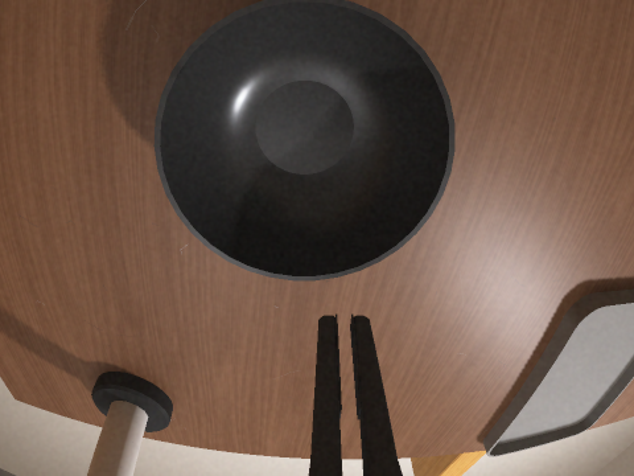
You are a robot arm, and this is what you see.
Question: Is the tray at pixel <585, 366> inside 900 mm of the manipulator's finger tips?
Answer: yes

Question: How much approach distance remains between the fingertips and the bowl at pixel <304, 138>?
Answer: about 118 mm

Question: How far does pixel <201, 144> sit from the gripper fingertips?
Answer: about 123 mm

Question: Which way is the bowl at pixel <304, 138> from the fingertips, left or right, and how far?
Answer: 16 mm to the left

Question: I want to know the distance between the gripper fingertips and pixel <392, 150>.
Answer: about 115 mm

